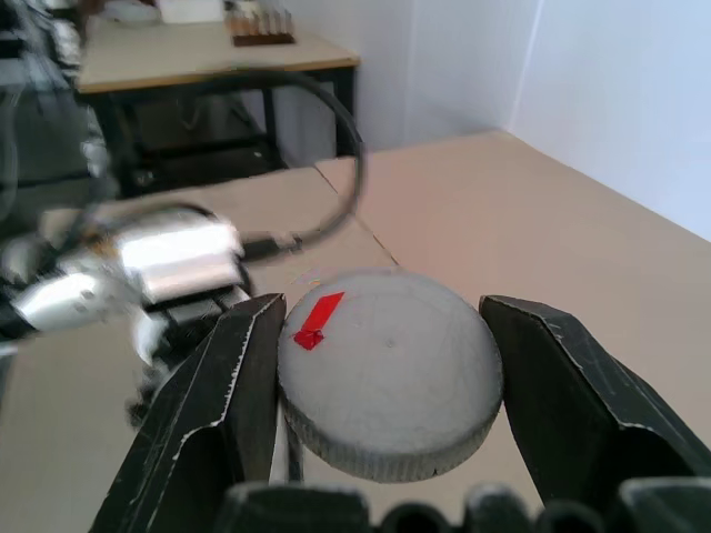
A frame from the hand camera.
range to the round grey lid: 8 cm
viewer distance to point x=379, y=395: 8 cm
